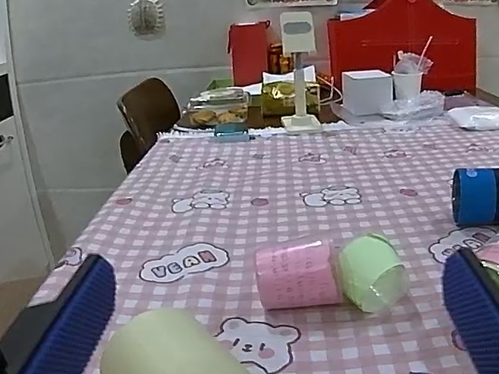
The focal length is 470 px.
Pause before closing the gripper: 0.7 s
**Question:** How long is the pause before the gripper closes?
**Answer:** 0.7 s

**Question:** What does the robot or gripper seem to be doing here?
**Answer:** It seems to be handling the colored cup-like objects on the table.

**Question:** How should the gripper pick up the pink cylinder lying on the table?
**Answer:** Grip it gently around its sides so it doesn't get crushed or roll away.

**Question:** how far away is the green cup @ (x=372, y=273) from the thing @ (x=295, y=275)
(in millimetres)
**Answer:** 63 mm

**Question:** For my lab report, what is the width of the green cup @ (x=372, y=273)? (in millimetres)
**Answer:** 54 mm

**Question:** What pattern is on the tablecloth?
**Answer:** Pink and white checks with cartoon bears

